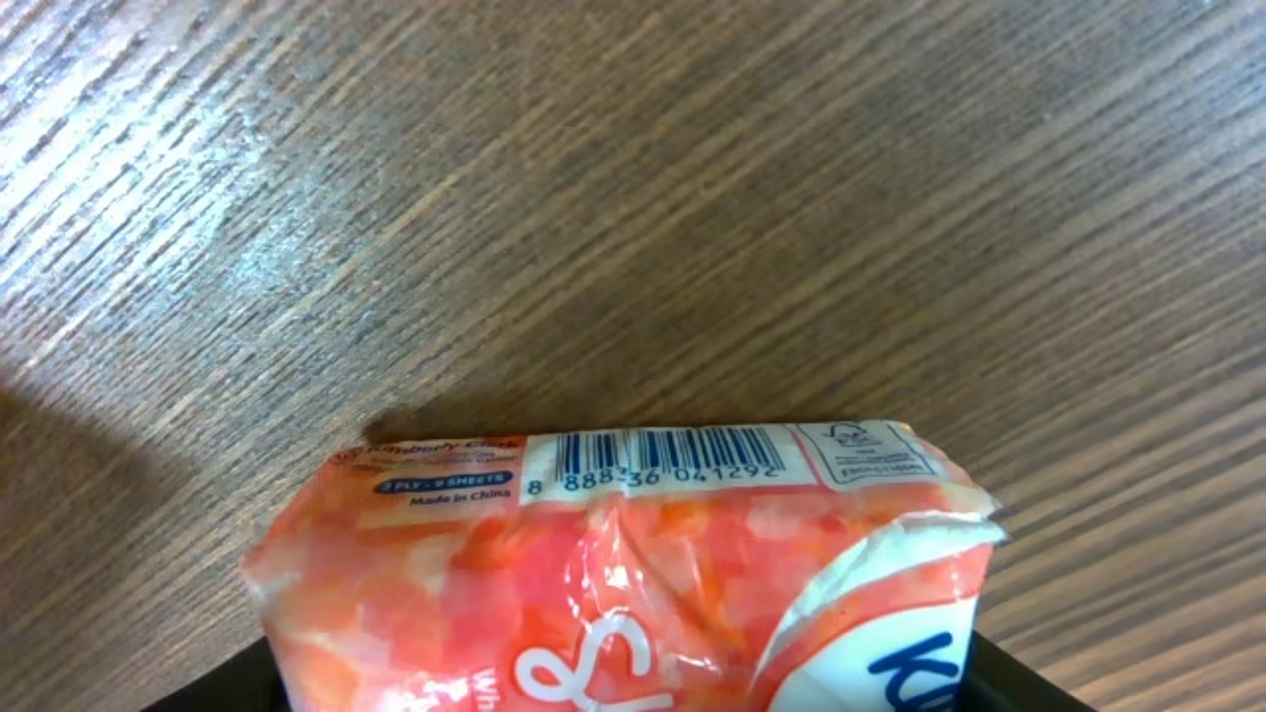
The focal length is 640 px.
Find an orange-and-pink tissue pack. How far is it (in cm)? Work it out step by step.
Location: (633, 574)
Edges: (244, 565), (986, 565)
Size in the image = 986 − 244 = 742 px
Actual size ≈ 7.3 cm
Depth = focal length × actual size / size in the image = 640 × 7.3 / 742 = 6.3 cm
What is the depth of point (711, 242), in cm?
7.5
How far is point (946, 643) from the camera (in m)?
0.063
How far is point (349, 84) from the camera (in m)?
0.066
